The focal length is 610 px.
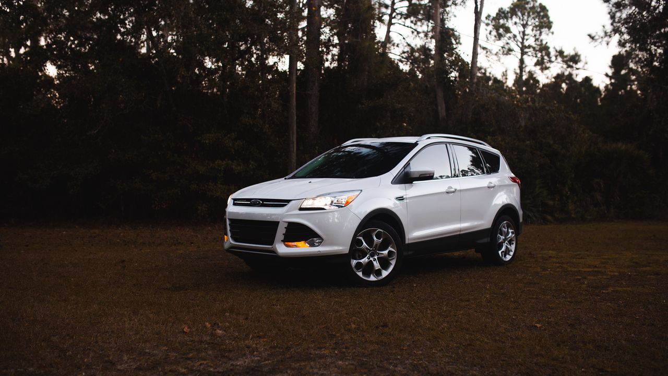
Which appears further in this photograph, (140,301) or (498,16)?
(498,16)

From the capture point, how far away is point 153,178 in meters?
16.7

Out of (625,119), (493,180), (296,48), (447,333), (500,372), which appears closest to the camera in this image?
(500,372)

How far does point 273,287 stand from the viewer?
738cm

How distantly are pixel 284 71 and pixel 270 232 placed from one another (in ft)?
38.8

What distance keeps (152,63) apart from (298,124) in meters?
5.08

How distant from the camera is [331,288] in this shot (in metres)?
7.28

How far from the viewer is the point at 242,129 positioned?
17.4 metres

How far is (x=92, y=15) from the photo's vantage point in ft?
50.3

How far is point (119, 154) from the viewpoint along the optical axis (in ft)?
55.6

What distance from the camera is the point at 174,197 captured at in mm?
16719

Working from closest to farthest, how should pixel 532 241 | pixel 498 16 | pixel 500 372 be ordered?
pixel 500 372
pixel 532 241
pixel 498 16

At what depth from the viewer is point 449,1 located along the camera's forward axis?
99.7 feet

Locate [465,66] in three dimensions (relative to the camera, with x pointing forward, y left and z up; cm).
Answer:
(2786, -607, 561)

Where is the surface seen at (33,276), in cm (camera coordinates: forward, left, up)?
(809, 401, -118)

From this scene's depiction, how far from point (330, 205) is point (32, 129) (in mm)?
13848

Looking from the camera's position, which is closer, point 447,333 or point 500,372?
point 500,372

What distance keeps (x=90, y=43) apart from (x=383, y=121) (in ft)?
29.5

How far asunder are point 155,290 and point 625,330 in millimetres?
5037

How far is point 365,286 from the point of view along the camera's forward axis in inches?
287

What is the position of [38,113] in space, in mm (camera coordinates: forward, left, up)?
(17031, 8307, 2093)

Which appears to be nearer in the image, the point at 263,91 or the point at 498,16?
the point at 263,91

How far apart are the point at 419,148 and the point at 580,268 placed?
10.6ft
